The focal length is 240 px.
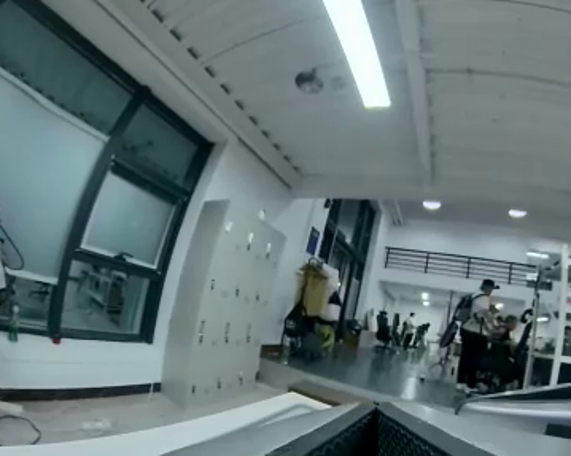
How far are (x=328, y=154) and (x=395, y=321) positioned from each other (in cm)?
370.7

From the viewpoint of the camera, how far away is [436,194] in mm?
2451

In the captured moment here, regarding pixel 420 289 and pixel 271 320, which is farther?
pixel 420 289

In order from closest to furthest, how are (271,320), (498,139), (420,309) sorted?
(498,139) < (271,320) < (420,309)

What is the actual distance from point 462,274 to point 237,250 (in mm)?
4618

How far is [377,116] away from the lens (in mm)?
2146

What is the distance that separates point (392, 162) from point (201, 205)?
2.132 meters

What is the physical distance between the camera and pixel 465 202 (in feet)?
7.483

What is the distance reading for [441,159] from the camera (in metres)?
2.263

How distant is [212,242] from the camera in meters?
2.217

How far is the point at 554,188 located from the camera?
5.405 feet

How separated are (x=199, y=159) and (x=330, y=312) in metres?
2.826

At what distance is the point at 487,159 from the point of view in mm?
1918

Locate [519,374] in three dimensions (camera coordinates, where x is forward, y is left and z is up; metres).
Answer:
(1.568, -2.681, -1.663)

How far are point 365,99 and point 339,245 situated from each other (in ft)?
12.220

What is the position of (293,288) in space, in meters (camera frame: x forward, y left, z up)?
(3.815, -0.101, -0.950)

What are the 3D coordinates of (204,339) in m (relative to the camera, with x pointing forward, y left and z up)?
(2.010, 0.749, -0.915)

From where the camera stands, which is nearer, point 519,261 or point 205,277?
point 205,277

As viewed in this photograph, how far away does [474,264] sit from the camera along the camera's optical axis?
13.791 feet

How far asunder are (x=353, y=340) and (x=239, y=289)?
3245 mm

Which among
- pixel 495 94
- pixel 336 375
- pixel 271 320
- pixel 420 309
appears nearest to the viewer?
pixel 495 94

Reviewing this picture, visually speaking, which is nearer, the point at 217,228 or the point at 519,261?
the point at 217,228

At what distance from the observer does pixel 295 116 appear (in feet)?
8.451
